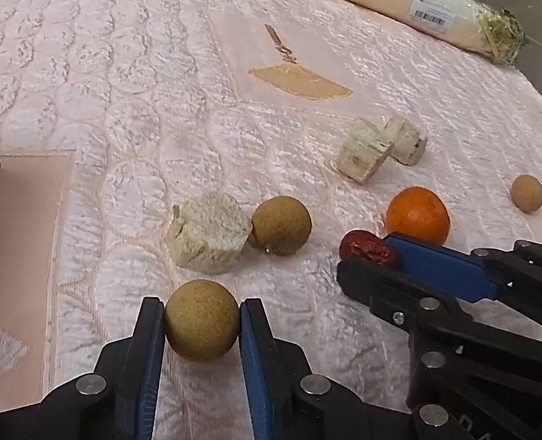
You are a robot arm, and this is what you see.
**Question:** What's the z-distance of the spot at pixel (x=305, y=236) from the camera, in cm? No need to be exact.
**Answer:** 16 centimetres

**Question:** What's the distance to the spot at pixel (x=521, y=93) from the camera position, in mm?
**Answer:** 429 millimetres

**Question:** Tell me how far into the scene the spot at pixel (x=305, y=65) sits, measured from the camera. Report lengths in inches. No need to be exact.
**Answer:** 11 inches

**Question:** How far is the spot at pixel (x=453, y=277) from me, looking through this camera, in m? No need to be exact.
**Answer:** 0.16 metres

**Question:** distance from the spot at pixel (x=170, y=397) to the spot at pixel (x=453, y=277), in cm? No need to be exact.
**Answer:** 12 centimetres

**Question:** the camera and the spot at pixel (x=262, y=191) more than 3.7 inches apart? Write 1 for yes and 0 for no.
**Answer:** 1

